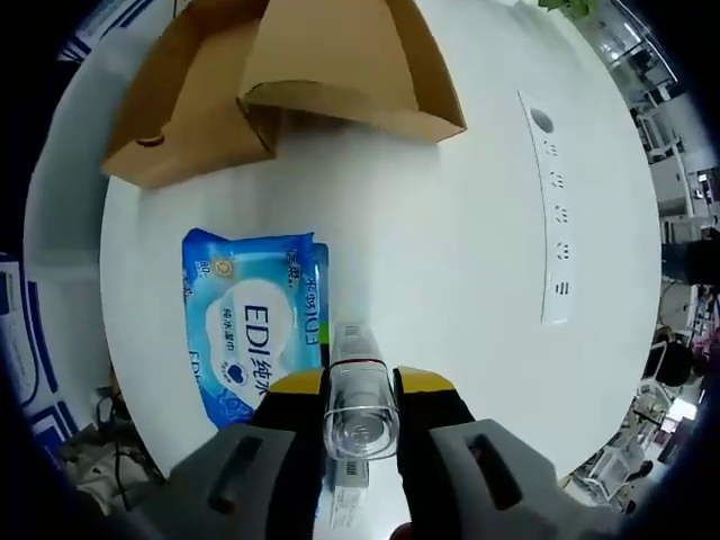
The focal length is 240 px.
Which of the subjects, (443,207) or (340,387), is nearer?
(340,387)

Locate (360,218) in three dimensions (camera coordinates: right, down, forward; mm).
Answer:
(0, -38, 188)

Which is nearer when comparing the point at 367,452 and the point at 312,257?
the point at 367,452

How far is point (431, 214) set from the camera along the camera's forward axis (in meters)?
0.190

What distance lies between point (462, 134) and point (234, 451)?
0.881ft

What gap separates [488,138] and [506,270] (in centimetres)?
13.4

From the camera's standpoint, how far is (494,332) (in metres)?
0.193

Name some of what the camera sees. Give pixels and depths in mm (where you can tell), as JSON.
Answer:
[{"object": "box", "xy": [270, 79]}, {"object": "clear plastic tube", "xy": [360, 405]}, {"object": "white power strip", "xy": [555, 215], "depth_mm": 195}, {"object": "wipes pack", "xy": [258, 322], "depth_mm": 149}]

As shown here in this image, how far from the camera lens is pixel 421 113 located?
0.401ft

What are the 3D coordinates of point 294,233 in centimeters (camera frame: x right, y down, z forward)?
(-5.4, -2.6, 18.6)

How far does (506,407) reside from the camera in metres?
0.195

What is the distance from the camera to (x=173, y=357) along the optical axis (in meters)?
0.182

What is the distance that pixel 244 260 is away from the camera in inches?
5.81

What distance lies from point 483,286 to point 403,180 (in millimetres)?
117

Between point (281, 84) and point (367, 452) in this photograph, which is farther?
point (281, 84)

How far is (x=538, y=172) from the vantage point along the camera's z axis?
194mm

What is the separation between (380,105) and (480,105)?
16.5cm

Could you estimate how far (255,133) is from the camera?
134 mm
